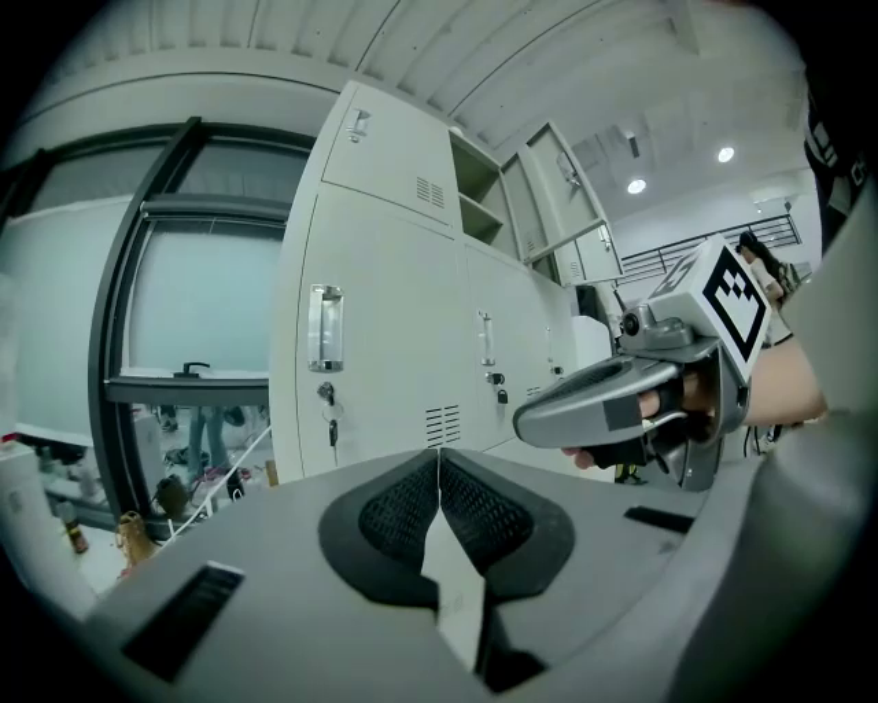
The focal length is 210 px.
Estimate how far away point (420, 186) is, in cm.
36.3
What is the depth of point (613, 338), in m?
1.241
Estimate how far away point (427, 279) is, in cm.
34.3
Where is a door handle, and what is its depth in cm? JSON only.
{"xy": [324, 326], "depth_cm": 23.9}
